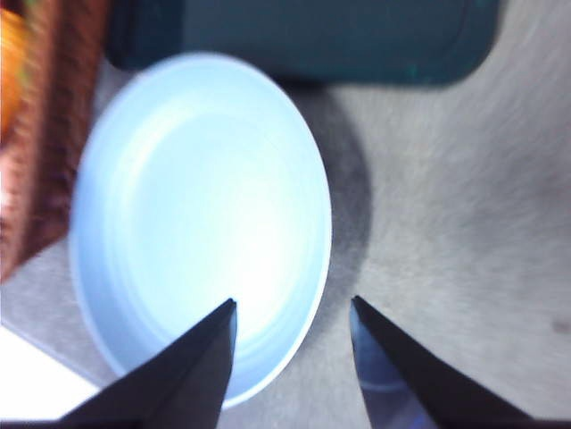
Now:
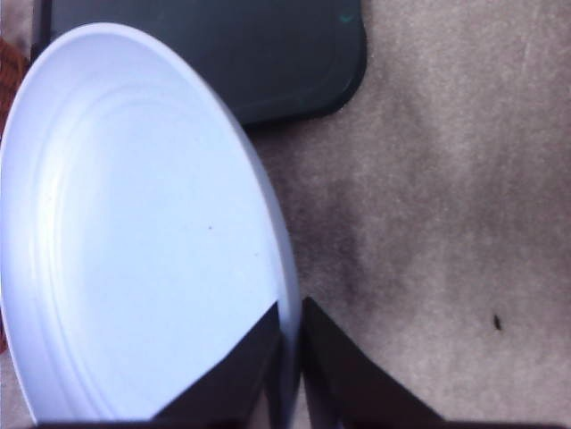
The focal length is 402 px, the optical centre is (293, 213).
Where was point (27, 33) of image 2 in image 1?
out of view
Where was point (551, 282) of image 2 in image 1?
out of view
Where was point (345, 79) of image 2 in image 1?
[466, 61]
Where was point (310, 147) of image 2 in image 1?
[408, 120]
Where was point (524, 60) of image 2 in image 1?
out of view
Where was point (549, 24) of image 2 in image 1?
out of view
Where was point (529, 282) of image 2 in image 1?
out of view
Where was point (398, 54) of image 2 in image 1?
[525, 49]
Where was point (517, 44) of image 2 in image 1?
out of view
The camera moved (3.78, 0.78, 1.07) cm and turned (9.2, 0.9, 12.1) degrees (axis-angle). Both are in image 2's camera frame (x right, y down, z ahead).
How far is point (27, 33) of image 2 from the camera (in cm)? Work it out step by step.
Match in image 1: out of view, so can't triangulate
Depth by eye: about 33.8 cm
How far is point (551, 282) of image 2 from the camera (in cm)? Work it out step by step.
Match in image 1: out of view, so can't triangulate
Depth by eye: about 14.1 cm
